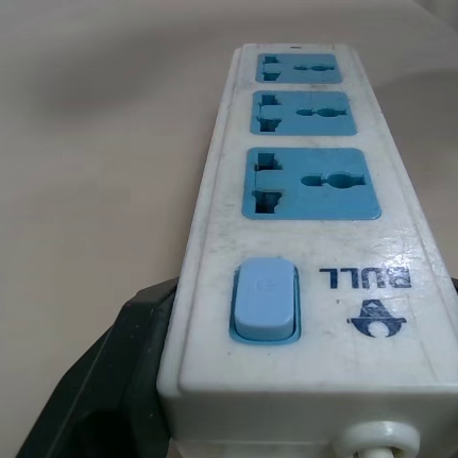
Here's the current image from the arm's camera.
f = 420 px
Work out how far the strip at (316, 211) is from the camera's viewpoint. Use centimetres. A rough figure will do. 10 cm.
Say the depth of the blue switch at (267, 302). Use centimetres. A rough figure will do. 8 cm.
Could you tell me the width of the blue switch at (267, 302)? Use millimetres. 12 mm.
